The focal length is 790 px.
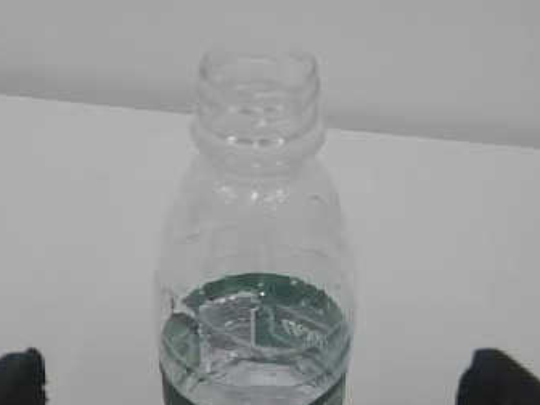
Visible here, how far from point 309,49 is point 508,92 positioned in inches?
4.88

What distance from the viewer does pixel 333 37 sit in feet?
1.573

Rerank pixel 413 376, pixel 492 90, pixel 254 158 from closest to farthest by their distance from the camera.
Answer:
pixel 254 158 → pixel 413 376 → pixel 492 90

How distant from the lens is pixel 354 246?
0.404 meters

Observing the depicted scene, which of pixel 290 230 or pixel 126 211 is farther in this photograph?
pixel 126 211

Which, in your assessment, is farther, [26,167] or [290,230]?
[26,167]

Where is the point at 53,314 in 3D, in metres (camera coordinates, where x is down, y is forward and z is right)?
(0.052, 0.368, -0.101)

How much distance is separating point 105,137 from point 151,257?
11.3 cm

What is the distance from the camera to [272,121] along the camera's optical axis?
0.618 feet

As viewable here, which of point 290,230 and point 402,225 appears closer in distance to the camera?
point 290,230

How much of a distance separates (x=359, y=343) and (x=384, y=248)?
65 millimetres

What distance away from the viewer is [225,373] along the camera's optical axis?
0.739 feet

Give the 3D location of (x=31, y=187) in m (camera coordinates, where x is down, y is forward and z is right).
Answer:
(-0.009, 0.441, -0.134)

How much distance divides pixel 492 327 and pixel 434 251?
53mm

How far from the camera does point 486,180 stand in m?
0.445

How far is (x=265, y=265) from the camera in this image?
0.696 feet

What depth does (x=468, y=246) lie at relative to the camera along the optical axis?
1.325 ft

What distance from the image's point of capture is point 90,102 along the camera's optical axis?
538 millimetres

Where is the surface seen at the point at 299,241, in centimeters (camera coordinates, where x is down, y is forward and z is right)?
(1.1, 21.3, 0.8)

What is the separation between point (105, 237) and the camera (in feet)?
1.344

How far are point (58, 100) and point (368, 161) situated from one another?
0.223 metres

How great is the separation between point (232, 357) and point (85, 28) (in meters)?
0.335

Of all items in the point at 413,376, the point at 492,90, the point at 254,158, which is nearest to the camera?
the point at 254,158
